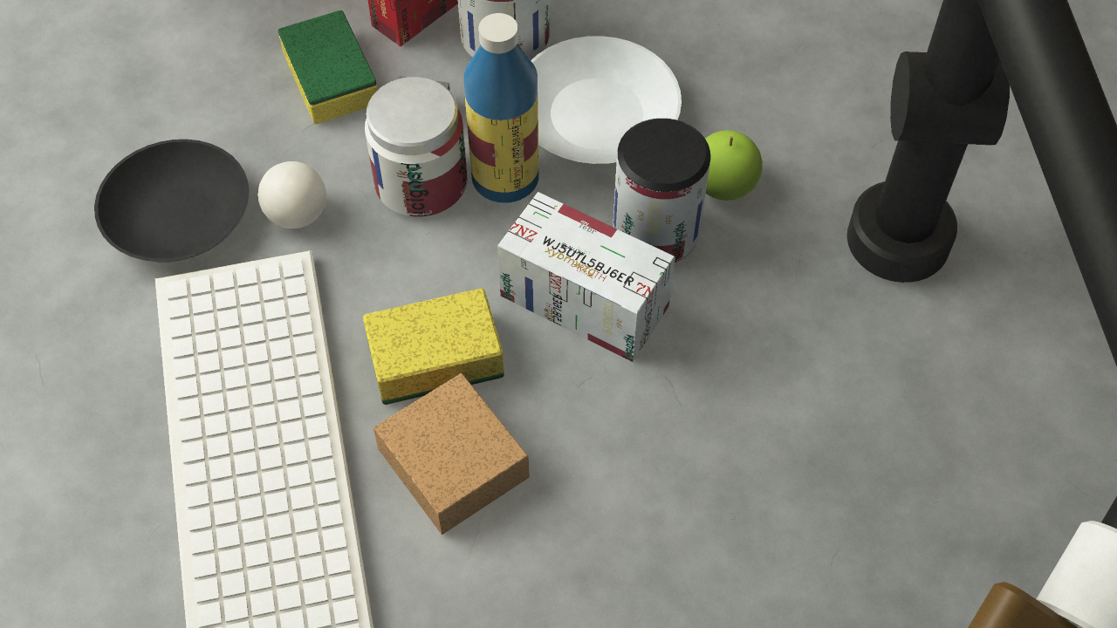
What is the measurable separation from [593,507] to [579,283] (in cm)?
17.1

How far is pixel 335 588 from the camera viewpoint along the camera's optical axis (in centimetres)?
101.8

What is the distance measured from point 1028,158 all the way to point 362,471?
0.645m

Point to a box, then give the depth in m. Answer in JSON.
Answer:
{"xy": [452, 453], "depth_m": 1.053}

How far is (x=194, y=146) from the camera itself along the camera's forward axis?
1.227 metres

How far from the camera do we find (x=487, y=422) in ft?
3.500

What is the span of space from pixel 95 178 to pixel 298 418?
321 millimetres

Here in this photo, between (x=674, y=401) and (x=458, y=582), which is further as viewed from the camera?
(x=674, y=401)

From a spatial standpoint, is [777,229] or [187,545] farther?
[777,229]

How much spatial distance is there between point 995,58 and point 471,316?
1.426 ft

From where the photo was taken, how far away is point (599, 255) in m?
1.105

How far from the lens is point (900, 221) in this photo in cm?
114.0

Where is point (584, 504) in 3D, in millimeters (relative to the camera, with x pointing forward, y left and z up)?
(1072, -20, -145)

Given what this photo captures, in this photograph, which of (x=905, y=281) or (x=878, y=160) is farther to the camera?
(x=878, y=160)

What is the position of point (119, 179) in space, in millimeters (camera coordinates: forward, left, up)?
(1213, 377, 116)

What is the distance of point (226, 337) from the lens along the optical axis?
1.131 metres

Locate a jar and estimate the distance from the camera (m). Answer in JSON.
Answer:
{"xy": [416, 146], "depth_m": 1.136}

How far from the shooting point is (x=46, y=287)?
1.177 m

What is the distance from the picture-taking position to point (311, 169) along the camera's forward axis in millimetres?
1185
